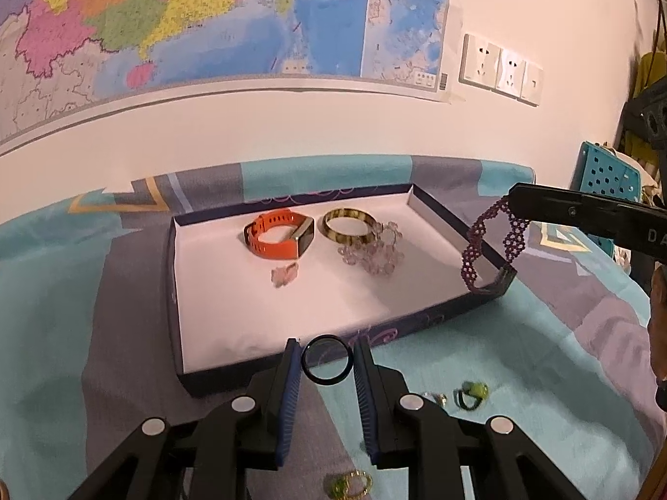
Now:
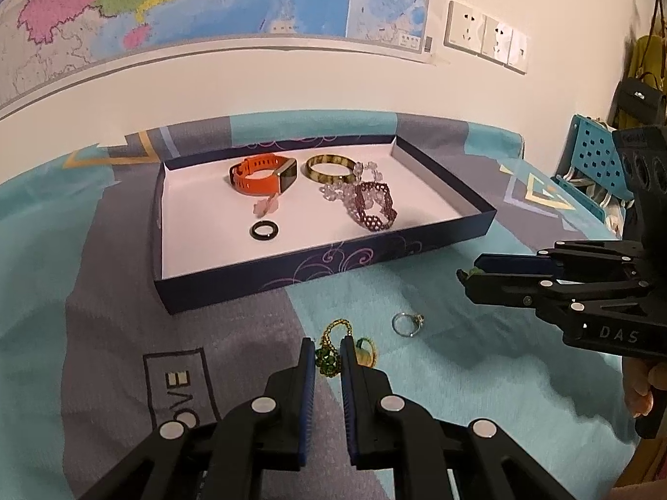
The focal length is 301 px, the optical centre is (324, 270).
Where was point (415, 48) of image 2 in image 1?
[430, 86]
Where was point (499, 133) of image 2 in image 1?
[511, 169]
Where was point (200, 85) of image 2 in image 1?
[209, 129]
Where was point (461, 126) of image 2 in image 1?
[474, 165]
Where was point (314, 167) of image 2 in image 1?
[331, 223]
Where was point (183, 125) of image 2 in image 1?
[192, 172]
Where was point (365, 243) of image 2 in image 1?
[390, 324]
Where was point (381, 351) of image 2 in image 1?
hidden
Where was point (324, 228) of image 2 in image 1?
[346, 298]
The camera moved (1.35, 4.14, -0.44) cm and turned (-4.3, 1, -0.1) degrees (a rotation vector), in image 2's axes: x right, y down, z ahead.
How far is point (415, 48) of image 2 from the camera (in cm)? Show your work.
In image 1: (430, 86)
Lens distortion: too large to triangulate
Depth ~ 36.0 cm
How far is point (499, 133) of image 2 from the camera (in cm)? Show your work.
In image 1: (511, 169)
Lens distortion: too large to triangulate
Depth ~ 50.9 cm
